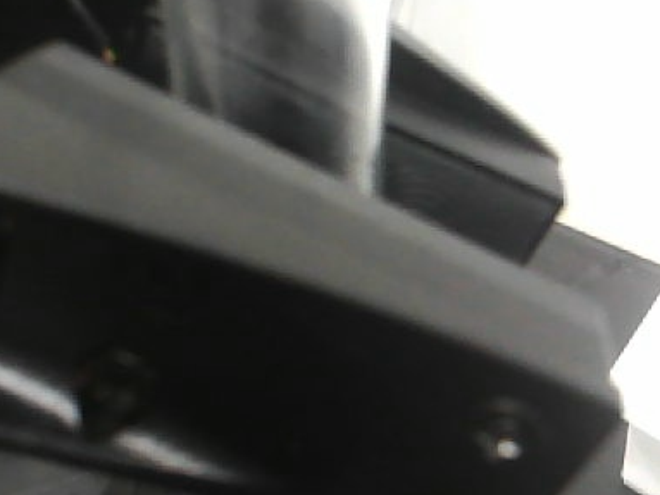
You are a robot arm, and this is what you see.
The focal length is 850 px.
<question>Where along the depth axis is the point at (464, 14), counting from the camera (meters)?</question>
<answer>0.810</answer>
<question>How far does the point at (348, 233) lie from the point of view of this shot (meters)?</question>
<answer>0.061</answer>
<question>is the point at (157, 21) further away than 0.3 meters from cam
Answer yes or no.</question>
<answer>no</answer>
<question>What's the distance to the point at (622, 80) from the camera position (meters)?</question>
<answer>0.697</answer>
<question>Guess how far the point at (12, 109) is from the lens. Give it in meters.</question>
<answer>0.056</answer>
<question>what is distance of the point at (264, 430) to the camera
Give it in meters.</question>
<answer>0.060</answer>
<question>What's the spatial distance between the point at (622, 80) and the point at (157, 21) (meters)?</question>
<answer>0.618</answer>
